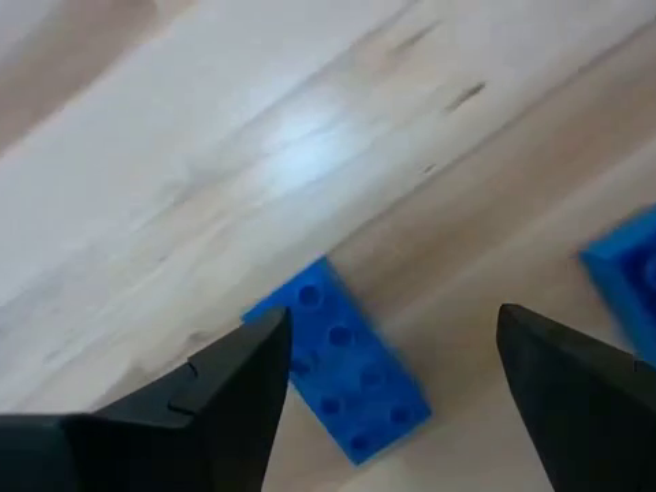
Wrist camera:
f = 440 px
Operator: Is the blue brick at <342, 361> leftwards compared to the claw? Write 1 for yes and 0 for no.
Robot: 1
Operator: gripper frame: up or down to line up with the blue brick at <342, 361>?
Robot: down
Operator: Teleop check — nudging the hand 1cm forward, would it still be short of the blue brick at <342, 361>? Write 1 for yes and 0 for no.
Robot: 1
